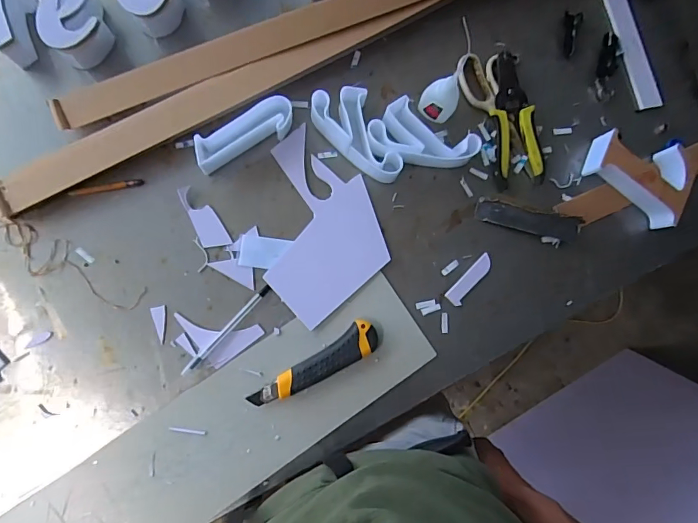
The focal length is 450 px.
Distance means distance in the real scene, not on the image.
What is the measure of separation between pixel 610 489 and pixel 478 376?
41.6 centimetres

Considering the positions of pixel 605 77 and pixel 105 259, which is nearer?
pixel 105 259

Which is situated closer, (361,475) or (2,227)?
(361,475)

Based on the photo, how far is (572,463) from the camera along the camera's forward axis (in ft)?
4.062

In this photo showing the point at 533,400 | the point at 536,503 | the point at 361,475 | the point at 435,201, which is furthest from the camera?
the point at 533,400

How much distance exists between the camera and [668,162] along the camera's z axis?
58.7 cm

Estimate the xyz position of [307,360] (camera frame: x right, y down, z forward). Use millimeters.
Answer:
(-50, 118, 540)

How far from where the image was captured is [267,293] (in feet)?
1.817

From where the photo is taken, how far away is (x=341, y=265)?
0.561 meters

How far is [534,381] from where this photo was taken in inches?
53.49

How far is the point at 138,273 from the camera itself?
54.5 centimetres

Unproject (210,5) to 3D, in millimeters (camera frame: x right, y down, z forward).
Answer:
(-185, -341, 600)

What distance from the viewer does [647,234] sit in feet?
2.011

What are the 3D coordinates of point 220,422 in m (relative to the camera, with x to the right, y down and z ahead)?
(-0.151, 0.190, 0.532)

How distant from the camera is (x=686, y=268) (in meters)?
1.525

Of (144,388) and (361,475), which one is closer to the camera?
(361,475)

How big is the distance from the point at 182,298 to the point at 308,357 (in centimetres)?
16.8

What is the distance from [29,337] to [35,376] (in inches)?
1.79

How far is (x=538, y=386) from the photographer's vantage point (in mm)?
1358

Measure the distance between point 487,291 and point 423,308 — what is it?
88 mm

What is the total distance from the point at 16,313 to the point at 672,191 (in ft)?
2.655

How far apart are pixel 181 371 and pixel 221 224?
0.601 ft

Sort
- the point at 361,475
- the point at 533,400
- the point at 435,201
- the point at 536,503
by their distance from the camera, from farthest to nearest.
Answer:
the point at 533,400 > the point at 435,201 > the point at 536,503 > the point at 361,475
